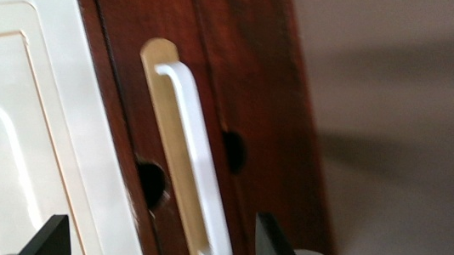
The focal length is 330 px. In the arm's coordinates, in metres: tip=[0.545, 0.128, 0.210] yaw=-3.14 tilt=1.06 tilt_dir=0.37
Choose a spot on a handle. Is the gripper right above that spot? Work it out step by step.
Handle: at (200, 170)
Where the gripper would land: (398, 97)
Gap right in the picture ~ -0.048 m
Gap up in the picture ~ -0.040 m
Picture right, in the arm's axes = (cos(yaw), sin(yaw)) = (cos(-3.14), sin(-3.14)) = (-1.000, -0.002)
Picture up, in the arm's axes = (-sin(yaw), cos(yaw)) = (0.002, -1.000)
Move = gap right * picture right + gap up * picture up = -0.048 * (-1.000, -0.002) + (-0.040) * (0.002, -1.000) = (0.048, 0.040) m
New position = tip + move = (0.545, 0.128) + (0.048, 0.040) = (0.593, 0.168) m
Length of the move = sqrt(0.048**2 + 0.040**2) = 0.062 m
Lined up (within 0.02 m)? 0.062 >= 0.02, so no
